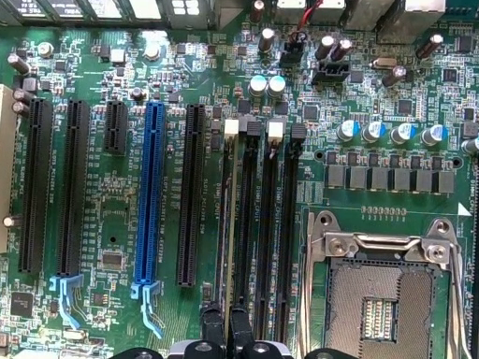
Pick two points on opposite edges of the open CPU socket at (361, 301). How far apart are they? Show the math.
Real size ~ 7.8 cm
Endpoints: (300, 298), (463, 308)
Size in pixels = sqrt((463 - 300)**2 + (308 - 298)**2) = 163 px
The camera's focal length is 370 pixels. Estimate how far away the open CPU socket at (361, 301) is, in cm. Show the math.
Distance = focal length * real size / size in pixels = 370 * 7.8 / 163 = 17.7 cm
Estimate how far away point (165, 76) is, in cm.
19.1
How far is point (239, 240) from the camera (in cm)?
18.3
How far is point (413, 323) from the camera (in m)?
0.177
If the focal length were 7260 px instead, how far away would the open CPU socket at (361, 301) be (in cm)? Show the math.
Distance = focal length * real size / size in pixels = 7260 * 7.8 / 163 = 347.4 cm
